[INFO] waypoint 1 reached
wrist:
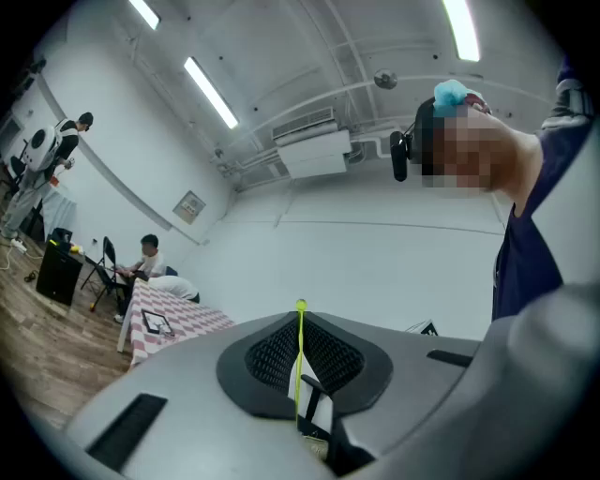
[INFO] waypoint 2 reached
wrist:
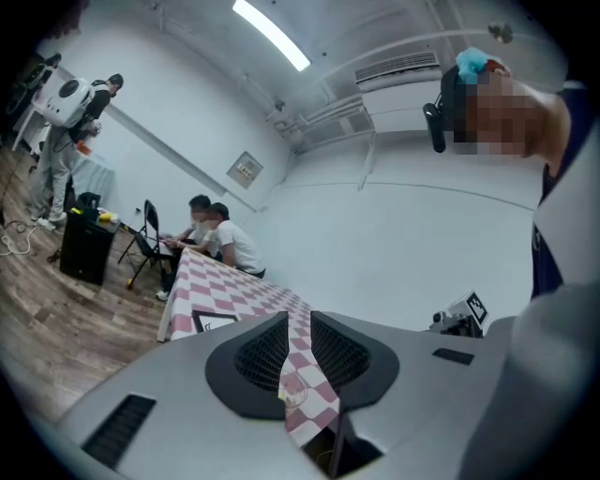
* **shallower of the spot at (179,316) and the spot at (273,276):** The spot at (179,316).
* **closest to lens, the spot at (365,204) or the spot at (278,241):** The spot at (365,204).
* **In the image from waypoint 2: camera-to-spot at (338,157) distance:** 1.89 m.
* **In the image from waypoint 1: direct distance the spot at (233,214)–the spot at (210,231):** 0.67 m.
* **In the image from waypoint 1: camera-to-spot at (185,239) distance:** 2.37 m.
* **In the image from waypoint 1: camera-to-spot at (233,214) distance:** 2.70 m.
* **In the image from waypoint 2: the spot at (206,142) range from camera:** 1.77 m.
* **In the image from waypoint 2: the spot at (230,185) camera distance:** 2.20 m.
